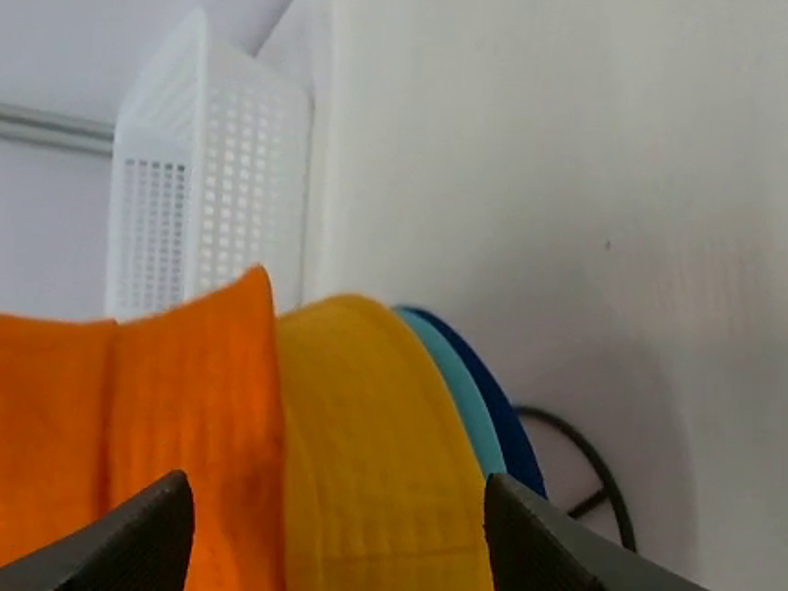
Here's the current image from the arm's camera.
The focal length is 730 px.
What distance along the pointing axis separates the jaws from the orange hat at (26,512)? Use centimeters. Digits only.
0.6
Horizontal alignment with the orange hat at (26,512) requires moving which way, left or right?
left
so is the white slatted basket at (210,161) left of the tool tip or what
yes
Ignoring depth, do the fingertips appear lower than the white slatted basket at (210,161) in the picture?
yes
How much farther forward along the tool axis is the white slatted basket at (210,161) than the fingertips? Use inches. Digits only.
14.6
